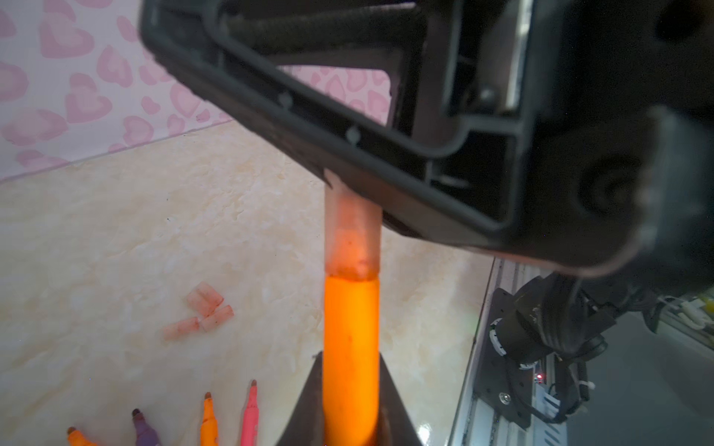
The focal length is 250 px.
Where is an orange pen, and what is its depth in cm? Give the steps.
Position in the image: (348, 378)
Edge pixels: (324, 308), (378, 308)
Span in pixels = 378 - 324 = 54 px
Real span ≈ 1.5 cm
Distance from the camera = focal length * real span / span in pixels = 250 * 1.5 / 54 = 6.9 cm
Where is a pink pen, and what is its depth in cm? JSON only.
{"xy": [251, 411], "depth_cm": 25.8}
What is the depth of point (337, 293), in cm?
6.8
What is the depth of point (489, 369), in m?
0.350
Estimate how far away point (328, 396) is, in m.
0.067
